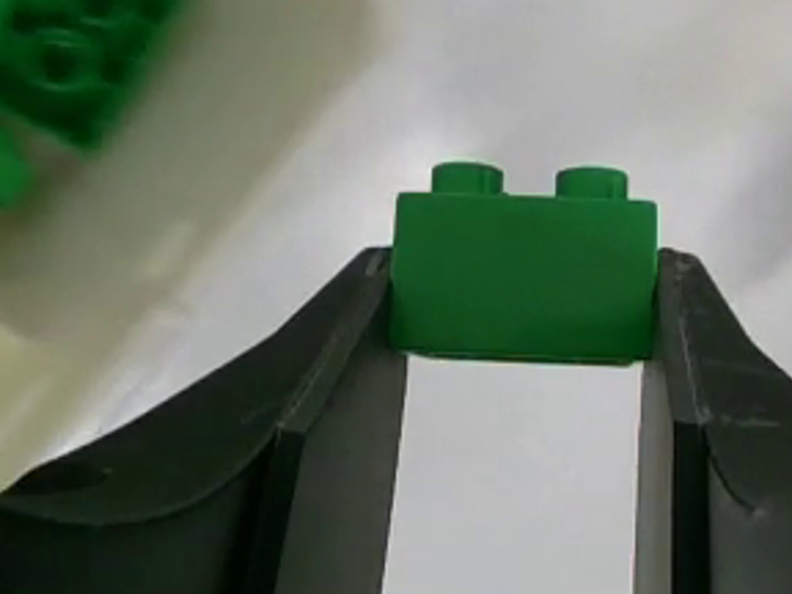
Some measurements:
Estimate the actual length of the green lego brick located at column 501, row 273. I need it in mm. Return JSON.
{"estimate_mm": 32}
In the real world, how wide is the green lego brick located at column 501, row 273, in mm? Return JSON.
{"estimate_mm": 20}
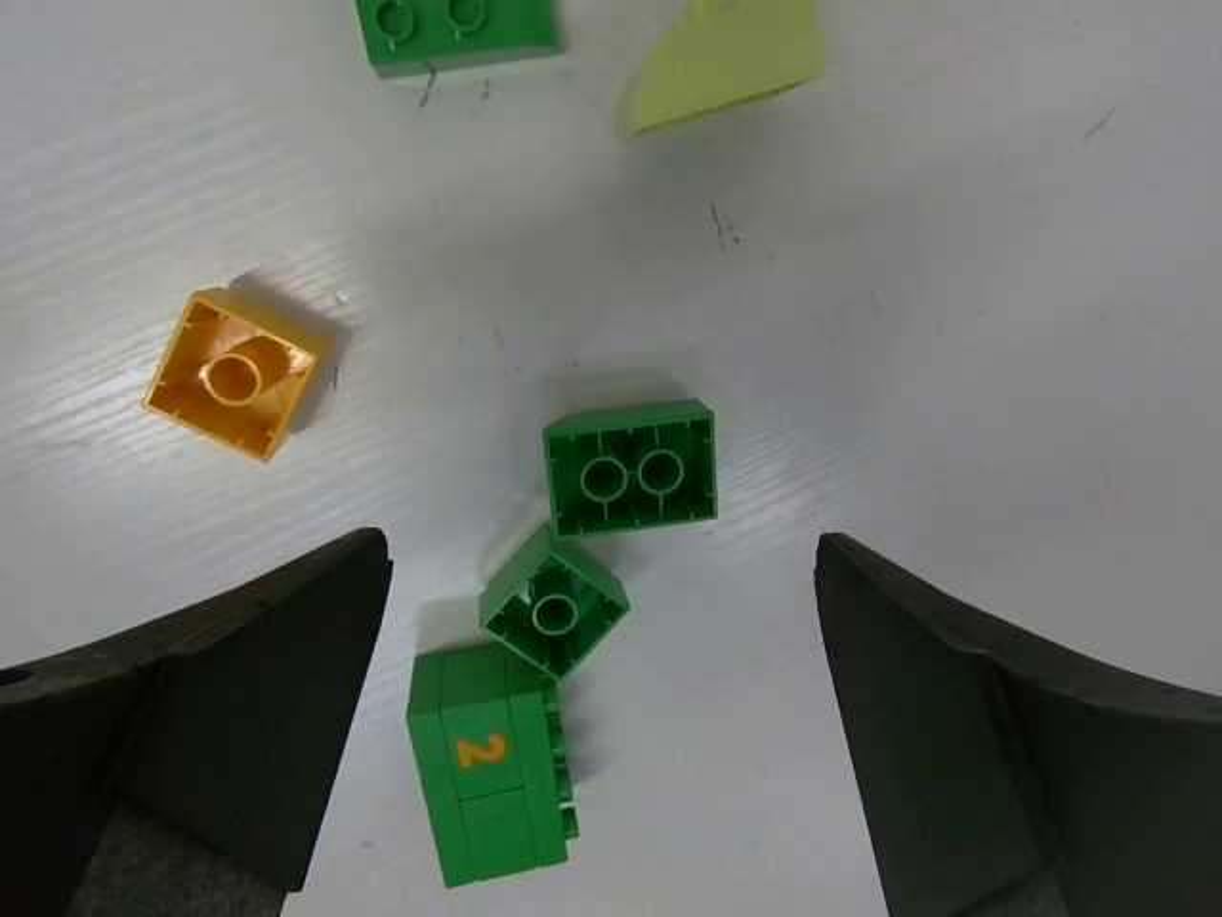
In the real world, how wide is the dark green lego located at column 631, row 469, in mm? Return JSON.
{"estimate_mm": 46}
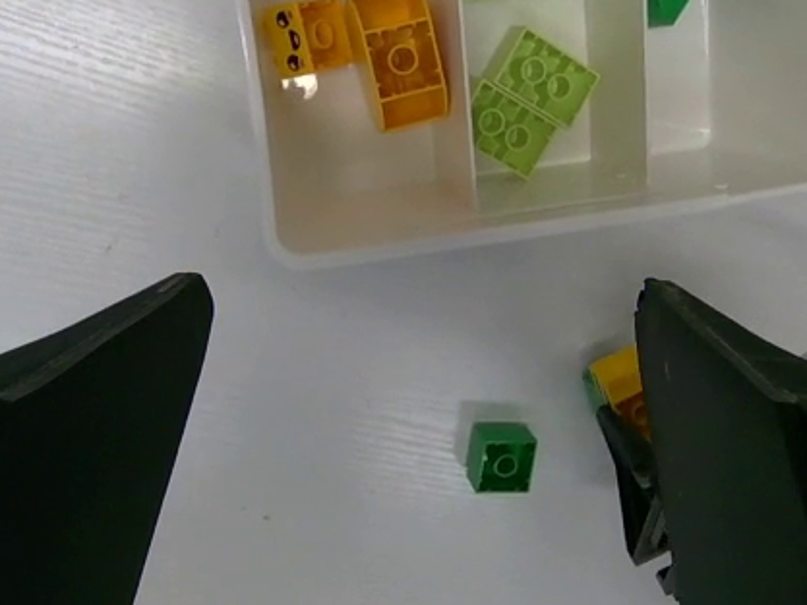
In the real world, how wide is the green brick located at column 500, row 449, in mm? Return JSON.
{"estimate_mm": 37}
